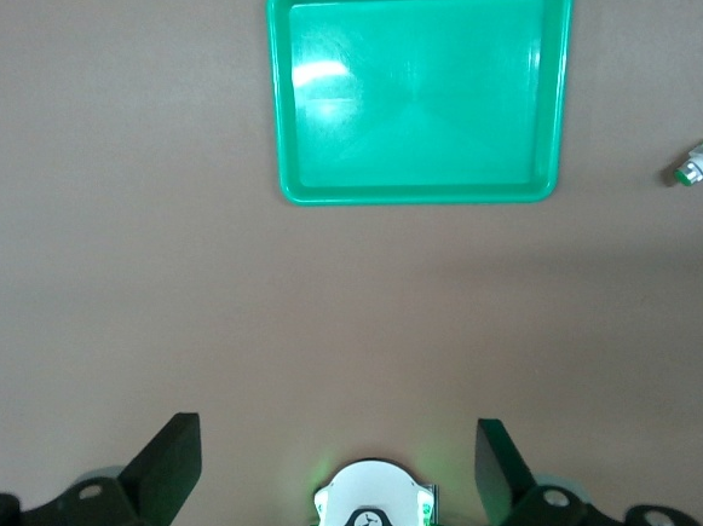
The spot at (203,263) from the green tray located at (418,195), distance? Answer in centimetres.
Approximately 30.5 centimeters.

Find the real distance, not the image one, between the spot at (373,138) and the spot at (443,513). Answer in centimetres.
They're about 59.2 centimeters apart.

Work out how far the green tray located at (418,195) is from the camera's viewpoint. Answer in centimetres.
The green tray located at (418,195) sits about 58.2 centimeters away.

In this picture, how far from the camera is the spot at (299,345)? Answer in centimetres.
The spot at (299,345) sits about 67.4 centimeters away.

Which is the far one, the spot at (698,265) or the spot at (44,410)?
The farther one is the spot at (44,410).

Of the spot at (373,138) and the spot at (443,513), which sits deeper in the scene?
Probably the spot at (443,513).

